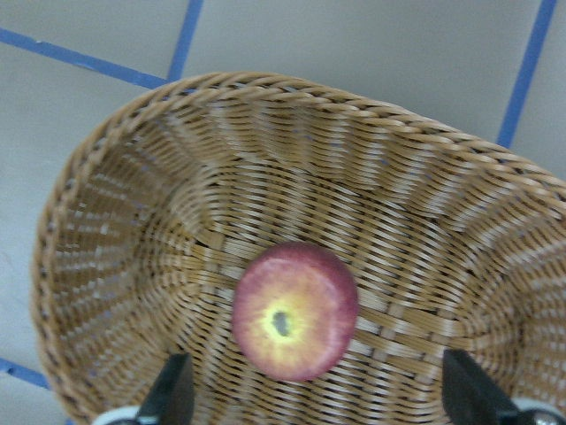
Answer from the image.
depth to point x=189, y=147 ... 0.266 meters
closest to lens, point x=263, y=213 or point x=225, y=112 ... Point x=225, y=112
point x=325, y=106 camera distance ... 0.226 meters
closer: point x=396, y=408 or point x=46, y=294 ... Point x=46, y=294
viewer distance to point x=214, y=158 ... 0.280 meters
